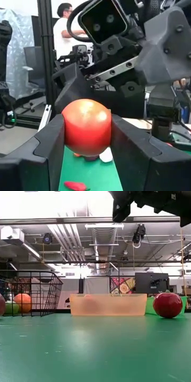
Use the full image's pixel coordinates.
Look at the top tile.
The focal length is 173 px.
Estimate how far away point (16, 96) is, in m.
3.141
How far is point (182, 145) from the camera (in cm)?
48.6
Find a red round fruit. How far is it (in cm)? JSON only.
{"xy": [86, 126], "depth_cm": 8.9}
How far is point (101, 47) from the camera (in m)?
0.192
